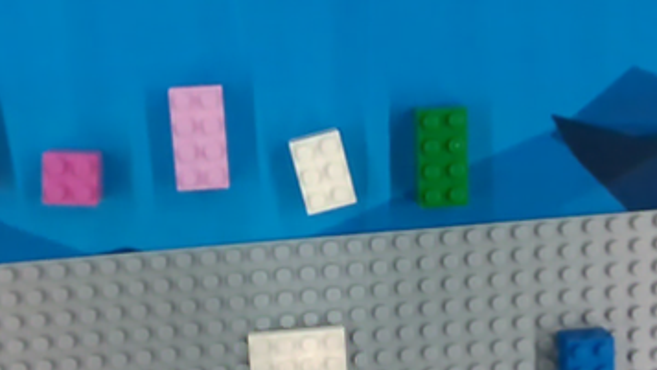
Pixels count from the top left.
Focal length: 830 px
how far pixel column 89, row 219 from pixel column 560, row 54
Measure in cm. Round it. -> They're about 16 centimeters apart.
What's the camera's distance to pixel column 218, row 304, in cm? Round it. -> It's 28 centimeters away.
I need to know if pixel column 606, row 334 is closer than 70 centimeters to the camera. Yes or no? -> Yes.
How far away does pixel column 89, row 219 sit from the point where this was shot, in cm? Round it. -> Roughly 27 centimeters from the viewpoint.
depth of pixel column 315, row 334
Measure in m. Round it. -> Approximately 0.28 meters.
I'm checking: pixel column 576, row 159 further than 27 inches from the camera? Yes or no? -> No.
